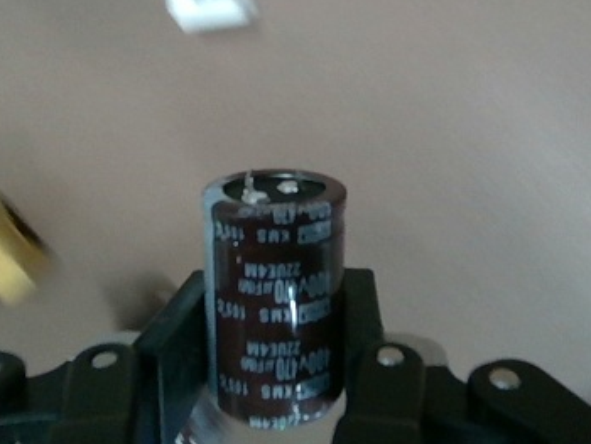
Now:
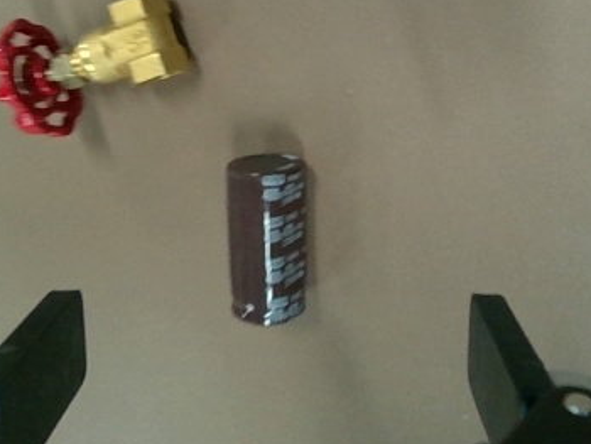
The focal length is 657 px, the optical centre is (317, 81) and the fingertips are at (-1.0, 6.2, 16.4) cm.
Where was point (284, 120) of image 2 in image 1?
[148, 266]
